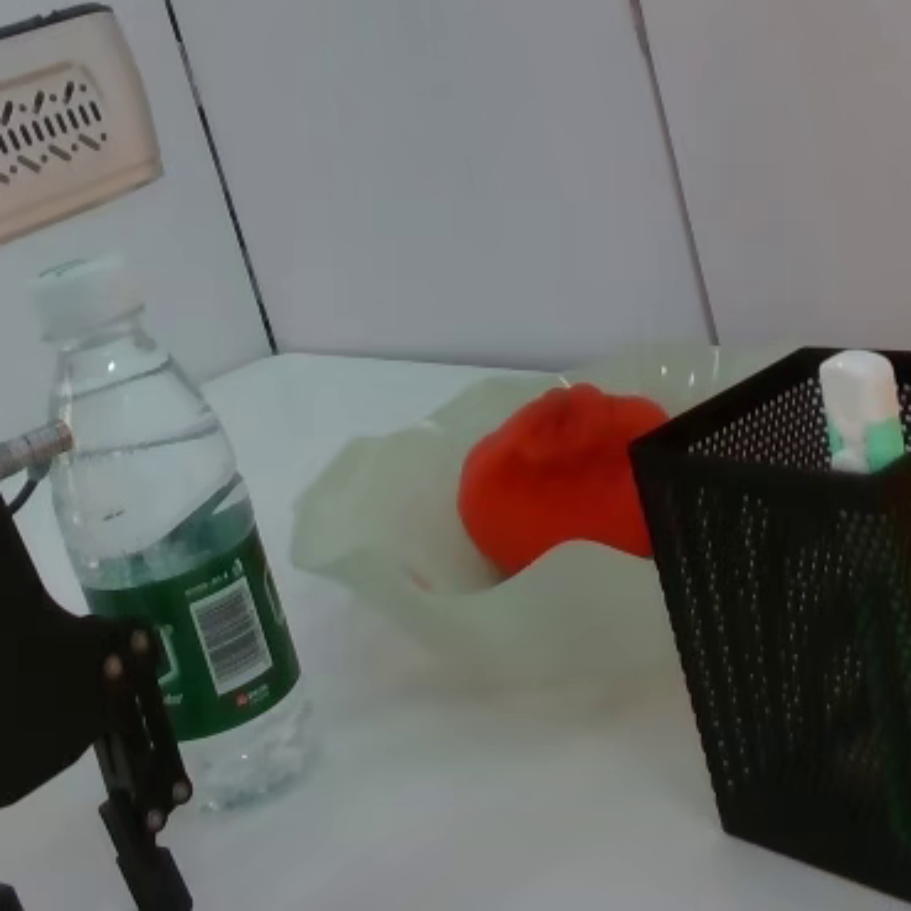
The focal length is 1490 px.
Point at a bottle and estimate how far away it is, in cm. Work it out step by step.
Pixel: (174, 566)
Edge pixels: (78, 262), (243, 800)
Size in the image = √((243 - 78)² + (800 - 262)²) = 563 px
True size ≈ 17.7 cm
Depth = focal length · true size / size in the image = 1490 · 17.7 / 563 = 46.8 cm
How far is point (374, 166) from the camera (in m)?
0.912
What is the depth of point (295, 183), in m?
0.986
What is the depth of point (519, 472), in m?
0.546
